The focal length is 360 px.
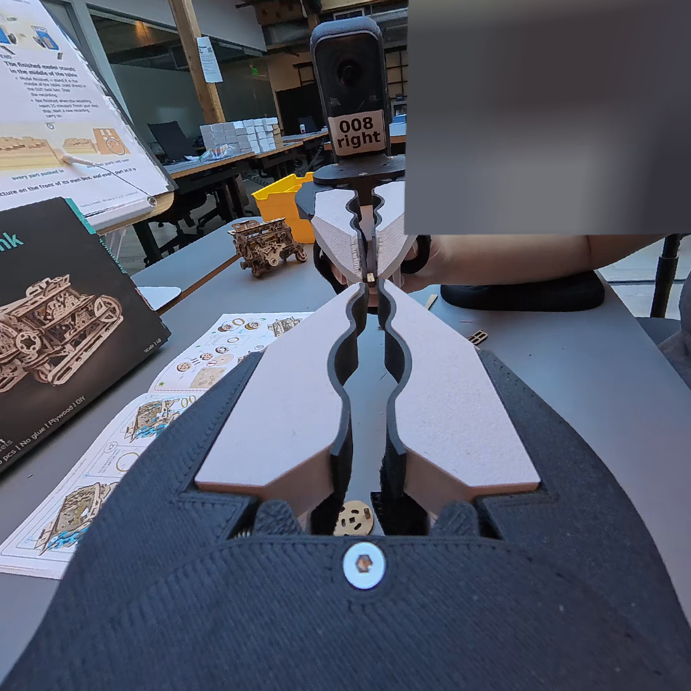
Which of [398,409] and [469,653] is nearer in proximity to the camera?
[469,653]

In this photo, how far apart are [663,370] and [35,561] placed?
46.9 cm

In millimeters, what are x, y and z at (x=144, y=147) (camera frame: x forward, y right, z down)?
(516, -284, -287)

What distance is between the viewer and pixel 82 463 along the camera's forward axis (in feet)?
1.003

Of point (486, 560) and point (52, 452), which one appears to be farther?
point (52, 452)

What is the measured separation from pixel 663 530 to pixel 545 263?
260mm

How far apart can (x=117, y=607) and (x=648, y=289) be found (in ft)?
6.941

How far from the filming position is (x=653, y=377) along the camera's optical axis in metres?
0.278

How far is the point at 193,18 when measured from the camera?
3703 mm

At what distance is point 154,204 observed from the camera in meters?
0.488

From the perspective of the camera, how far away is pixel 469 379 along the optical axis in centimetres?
8.5

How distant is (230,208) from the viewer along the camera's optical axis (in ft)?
10.853

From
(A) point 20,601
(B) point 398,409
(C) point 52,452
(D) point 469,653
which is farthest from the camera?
(C) point 52,452

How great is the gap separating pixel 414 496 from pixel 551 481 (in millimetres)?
28

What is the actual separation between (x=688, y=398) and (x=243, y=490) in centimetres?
33.7

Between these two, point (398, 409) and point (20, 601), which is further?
point (20, 601)

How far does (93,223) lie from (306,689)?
0.492 metres

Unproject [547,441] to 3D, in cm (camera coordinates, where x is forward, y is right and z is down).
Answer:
(7.0, 4.1, 1.9)

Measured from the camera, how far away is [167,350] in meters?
0.433

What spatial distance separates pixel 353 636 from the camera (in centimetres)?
4.7

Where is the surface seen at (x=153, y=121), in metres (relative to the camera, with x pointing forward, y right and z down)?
(4.990, -2.652, -3.165)

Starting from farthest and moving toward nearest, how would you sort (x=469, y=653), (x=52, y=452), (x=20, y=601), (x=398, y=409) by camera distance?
(x=52, y=452), (x=20, y=601), (x=398, y=409), (x=469, y=653)

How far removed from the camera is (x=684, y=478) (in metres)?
0.210
